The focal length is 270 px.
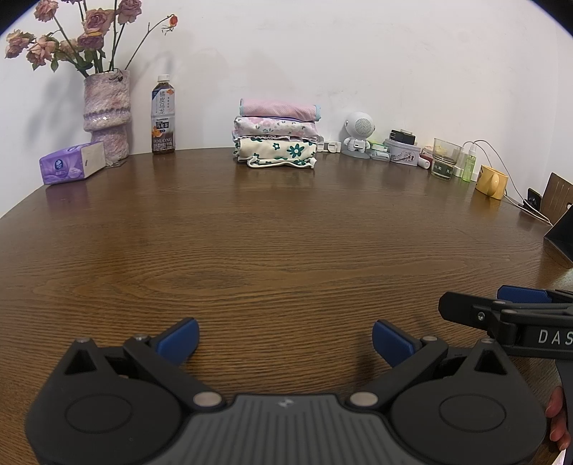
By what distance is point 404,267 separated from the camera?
9.48 inches

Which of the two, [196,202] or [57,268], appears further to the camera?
[196,202]

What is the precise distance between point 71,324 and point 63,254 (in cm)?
11.7

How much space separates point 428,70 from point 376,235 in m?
0.78

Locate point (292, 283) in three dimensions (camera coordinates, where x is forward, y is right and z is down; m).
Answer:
(0.208, 0.005, 0.019)

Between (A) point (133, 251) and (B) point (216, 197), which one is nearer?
(A) point (133, 251)

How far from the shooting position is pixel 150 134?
24.07 inches

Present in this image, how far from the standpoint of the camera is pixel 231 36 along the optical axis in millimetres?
510

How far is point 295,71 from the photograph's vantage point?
0.60m

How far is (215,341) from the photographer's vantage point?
0.15 metres

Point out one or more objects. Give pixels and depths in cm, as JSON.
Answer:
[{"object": "tea bottle", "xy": [164, 116], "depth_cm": 54.3}, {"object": "wooden table", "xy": [272, 250], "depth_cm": 24.6}]

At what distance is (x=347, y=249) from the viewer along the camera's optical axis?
0.26 metres

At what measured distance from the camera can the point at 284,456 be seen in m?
0.04

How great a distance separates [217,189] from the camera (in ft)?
1.23

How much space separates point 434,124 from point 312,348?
0.93 metres

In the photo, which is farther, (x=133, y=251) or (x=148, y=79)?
(x=148, y=79)

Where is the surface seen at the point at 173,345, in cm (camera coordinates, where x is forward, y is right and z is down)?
(10.7, -5.0, 3.9)

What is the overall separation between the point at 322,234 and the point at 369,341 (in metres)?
0.14
